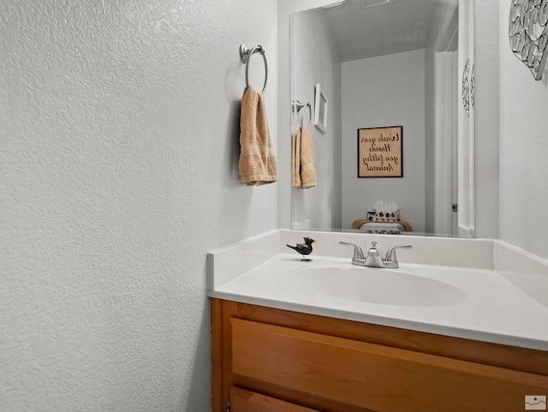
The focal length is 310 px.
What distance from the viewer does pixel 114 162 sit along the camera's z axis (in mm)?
629

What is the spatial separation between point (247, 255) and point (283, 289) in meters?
0.24

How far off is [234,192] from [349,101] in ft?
2.26

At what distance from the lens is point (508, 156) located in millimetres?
1043

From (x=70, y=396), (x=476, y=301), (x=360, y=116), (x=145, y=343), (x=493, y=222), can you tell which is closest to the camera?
(x=70, y=396)

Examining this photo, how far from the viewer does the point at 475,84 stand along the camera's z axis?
118 cm

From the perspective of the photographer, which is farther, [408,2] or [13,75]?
[408,2]

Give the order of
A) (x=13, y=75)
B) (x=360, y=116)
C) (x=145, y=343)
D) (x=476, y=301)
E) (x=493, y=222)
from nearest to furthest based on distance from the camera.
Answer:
(x=13, y=75), (x=145, y=343), (x=476, y=301), (x=493, y=222), (x=360, y=116)

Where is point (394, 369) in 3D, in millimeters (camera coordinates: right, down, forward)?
(286, 386, 733)

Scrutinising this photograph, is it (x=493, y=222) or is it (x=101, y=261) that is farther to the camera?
(x=493, y=222)

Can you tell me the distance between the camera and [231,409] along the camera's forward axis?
36.6 inches

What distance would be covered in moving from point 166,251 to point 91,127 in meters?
0.33

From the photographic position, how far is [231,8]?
3.47ft

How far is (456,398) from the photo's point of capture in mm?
685

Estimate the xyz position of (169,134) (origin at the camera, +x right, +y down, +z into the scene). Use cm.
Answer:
(-26, -18, 78)

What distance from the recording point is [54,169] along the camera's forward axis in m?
0.52

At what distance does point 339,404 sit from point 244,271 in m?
0.50

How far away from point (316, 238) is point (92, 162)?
1.00 metres

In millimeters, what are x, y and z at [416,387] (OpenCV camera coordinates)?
(330, 419, 715)

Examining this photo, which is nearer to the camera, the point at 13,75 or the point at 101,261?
the point at 13,75

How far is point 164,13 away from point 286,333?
0.87 meters

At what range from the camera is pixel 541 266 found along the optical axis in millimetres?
795

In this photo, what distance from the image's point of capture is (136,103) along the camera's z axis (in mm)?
680
